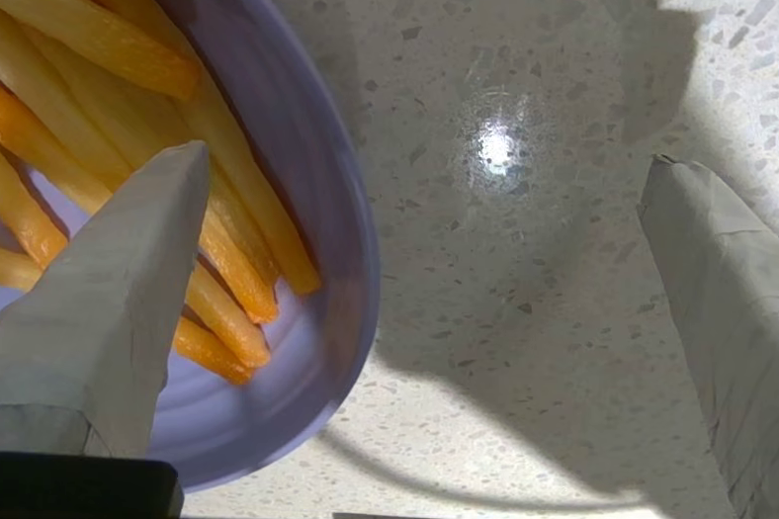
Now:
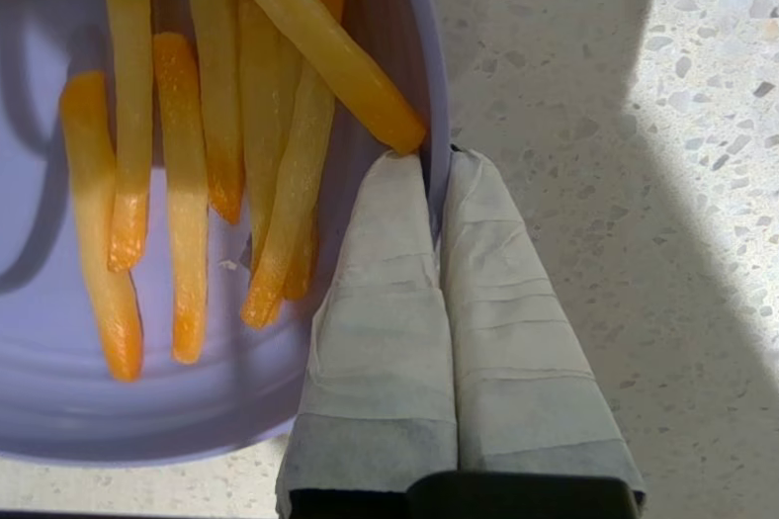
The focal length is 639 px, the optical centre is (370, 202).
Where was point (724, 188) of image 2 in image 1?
[744, 69]
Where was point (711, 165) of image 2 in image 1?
[727, 42]
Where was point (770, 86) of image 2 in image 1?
out of view
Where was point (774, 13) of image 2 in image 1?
out of view
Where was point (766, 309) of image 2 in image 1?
out of view
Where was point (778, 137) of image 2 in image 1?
out of view
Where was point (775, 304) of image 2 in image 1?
out of view
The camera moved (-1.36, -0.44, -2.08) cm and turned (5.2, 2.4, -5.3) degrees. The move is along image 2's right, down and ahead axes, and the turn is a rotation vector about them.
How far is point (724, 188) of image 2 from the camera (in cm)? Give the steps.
Same point in image 1: (744, 69)
Lens distortion: small
Without the rotation = (744, 69) rotated by (-5.2, -2.4, 5.3) degrees = (712, 163)
Disparity in y = 163 - 188 = -25 px
Pixels from centre = 163 - 202 = -39 px
Depth = (focal length * move down - pixels from centre * move ahead) / disparity = (639 * (-0.44) - (-39) * (-2.08)) / (-25) = (-281.16 - 81.12) / (-25) = -362.28 / (-25) = 14.5 cm
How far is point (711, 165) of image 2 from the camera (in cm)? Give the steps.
Same point in image 1: (727, 42)
Lens distortion: small
Without the rotation = (727, 42) rotated by (-5.2, -2.4, 5.3) degrees = (697, 136)
Disparity in y = 136 - 165 = -29 px
Pixels from centre = 136 - 202 = -66 px
Depth = (focal length * move down - pixels from centre * move ahead) / disparity = (639 * (-0.44) - (-66) * (-2.08)) / (-29) = (-281.16 - 137.28) / (-29) = -418.44 / (-29) = 14.4 cm
